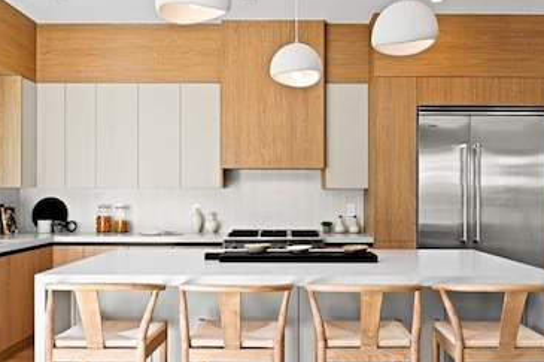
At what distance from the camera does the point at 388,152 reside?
203 inches

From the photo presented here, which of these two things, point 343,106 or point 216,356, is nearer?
point 216,356

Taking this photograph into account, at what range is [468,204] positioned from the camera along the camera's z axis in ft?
16.6

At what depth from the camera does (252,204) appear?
226 inches

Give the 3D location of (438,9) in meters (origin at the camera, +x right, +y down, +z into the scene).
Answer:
(1.37, -1.41, 5.07)

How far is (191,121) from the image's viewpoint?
17.9 feet

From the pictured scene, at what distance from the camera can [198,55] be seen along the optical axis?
5473 millimetres

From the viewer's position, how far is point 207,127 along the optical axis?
546 centimetres

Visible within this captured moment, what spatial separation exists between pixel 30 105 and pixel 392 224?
3.30m

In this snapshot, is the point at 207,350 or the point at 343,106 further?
the point at 343,106

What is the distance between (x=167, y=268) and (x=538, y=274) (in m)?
1.73

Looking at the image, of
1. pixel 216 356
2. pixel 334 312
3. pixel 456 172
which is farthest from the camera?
pixel 456 172

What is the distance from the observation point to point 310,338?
9.86ft

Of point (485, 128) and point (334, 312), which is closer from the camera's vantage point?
point (334, 312)

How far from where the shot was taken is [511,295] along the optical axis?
8.13 feet

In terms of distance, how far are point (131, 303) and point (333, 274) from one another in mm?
1061

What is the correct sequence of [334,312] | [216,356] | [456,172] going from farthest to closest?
[456,172], [334,312], [216,356]

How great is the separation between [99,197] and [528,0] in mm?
4071

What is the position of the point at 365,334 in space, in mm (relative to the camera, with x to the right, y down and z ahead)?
(389, 636, 2527)

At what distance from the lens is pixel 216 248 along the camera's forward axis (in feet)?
16.5

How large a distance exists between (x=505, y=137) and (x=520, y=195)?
19.7 inches

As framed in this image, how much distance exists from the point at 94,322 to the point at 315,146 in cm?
316

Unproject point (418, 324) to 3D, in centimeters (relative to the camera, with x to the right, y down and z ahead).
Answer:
(60, 59, 252)
